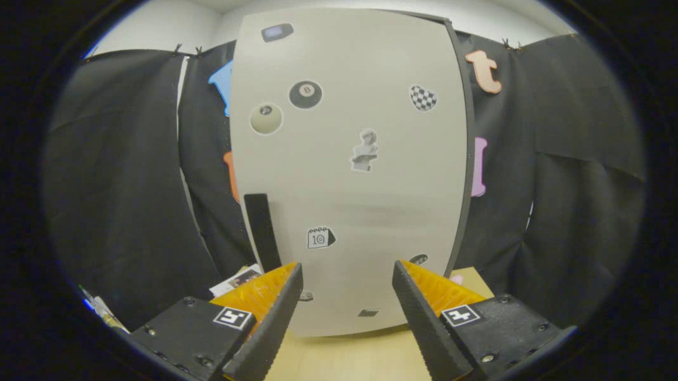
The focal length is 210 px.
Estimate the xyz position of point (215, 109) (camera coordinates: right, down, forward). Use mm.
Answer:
(-553, -414, 743)

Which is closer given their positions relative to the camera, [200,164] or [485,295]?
[485,295]

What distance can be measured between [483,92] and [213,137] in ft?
4.16

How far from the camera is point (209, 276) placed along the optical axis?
0.84m

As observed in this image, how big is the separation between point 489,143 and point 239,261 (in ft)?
4.40

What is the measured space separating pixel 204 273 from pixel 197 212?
14.16 inches

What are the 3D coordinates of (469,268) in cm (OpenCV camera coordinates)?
(59.4, 41.0, 74.7)

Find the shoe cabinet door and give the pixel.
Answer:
[351,169]

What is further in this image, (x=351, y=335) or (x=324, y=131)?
(x=351, y=335)

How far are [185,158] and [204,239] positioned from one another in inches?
18.62

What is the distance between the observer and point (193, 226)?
32.07 inches

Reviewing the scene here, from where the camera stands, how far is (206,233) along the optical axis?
86.8 cm

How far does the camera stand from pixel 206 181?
2.585 ft

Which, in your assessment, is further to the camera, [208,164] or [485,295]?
[208,164]

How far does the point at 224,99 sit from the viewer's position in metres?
0.73

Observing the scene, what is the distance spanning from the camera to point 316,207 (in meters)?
0.24

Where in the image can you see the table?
[335, 366]

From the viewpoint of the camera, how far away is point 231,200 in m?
0.81

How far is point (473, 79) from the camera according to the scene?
0.67 meters
